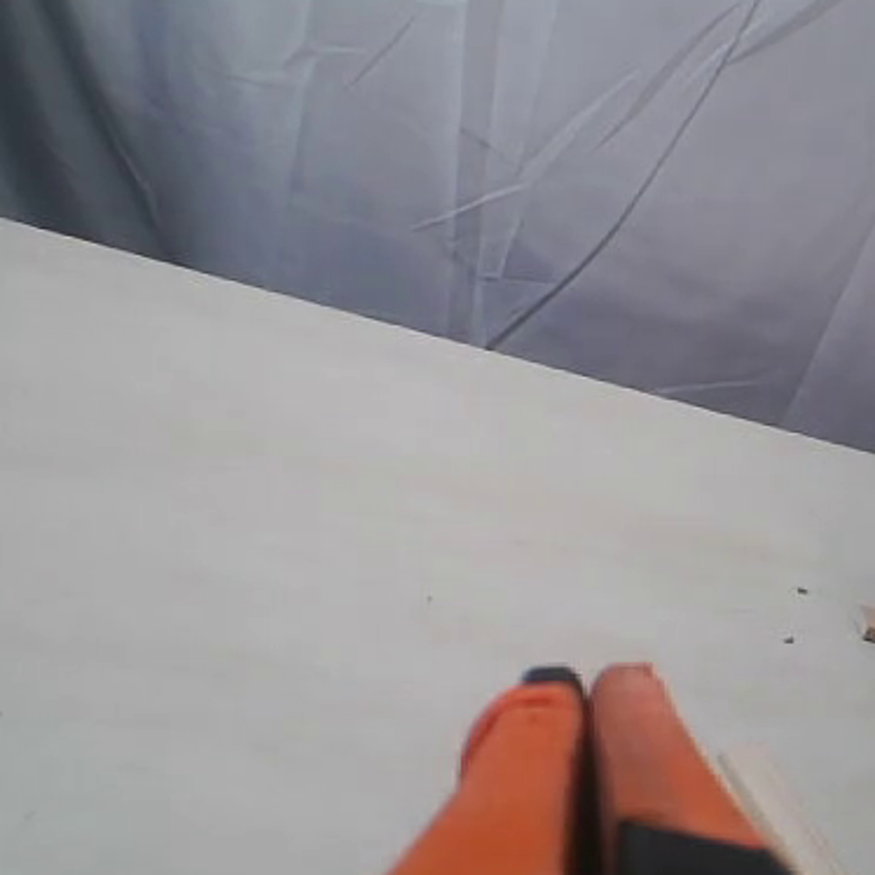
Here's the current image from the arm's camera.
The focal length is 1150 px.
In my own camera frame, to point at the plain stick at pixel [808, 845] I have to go down.
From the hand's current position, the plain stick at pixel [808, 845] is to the right.
